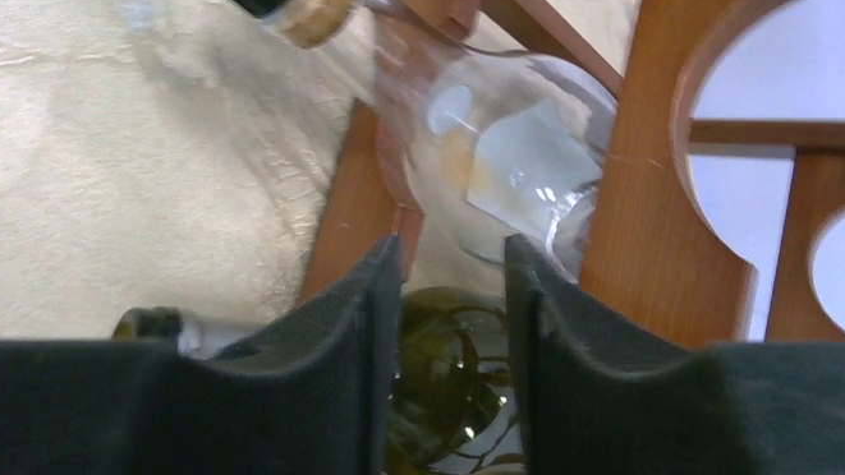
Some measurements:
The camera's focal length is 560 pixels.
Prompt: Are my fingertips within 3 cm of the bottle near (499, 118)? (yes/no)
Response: no

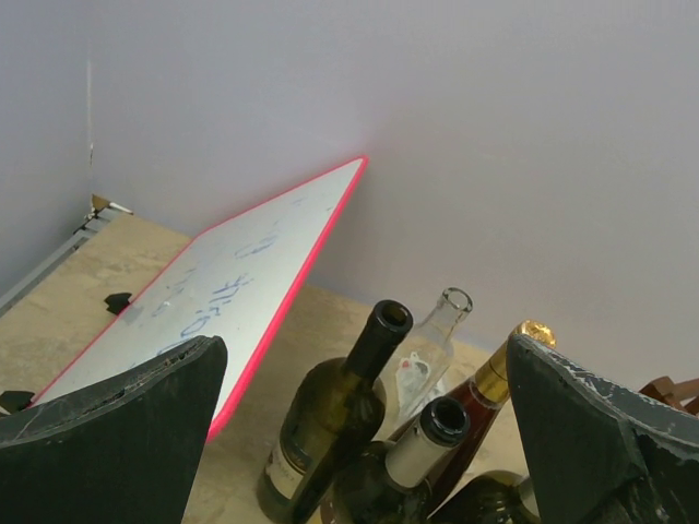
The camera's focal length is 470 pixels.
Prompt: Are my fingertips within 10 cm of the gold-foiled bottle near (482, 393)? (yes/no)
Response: no

